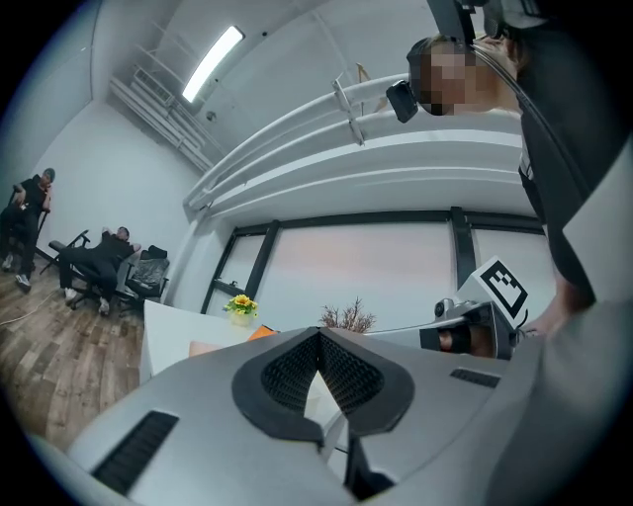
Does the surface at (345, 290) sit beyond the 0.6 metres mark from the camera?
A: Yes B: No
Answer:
A
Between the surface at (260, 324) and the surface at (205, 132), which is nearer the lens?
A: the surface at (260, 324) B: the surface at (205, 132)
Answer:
A
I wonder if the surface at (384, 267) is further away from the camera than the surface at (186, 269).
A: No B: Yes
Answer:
A
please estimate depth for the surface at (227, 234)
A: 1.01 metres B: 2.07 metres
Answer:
B
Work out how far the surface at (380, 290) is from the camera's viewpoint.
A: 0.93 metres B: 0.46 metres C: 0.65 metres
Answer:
A
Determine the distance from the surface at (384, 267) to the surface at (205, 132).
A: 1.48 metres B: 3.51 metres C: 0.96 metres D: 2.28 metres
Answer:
B
